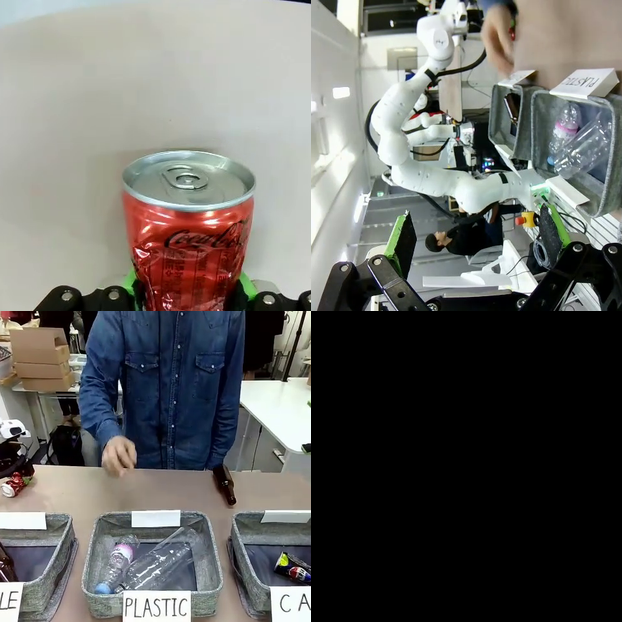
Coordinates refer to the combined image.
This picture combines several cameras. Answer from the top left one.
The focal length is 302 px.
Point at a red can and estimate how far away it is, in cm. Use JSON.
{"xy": [187, 250], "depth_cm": 11.1}
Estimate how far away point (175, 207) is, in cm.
10.6
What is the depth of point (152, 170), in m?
0.127
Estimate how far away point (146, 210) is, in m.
0.111
